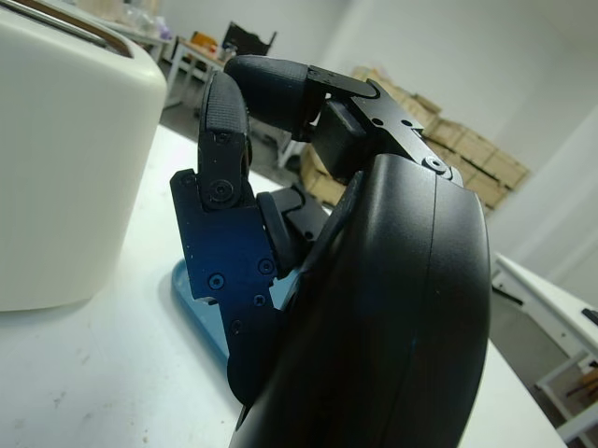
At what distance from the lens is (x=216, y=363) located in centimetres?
21.6

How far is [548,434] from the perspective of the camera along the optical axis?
0.339 metres
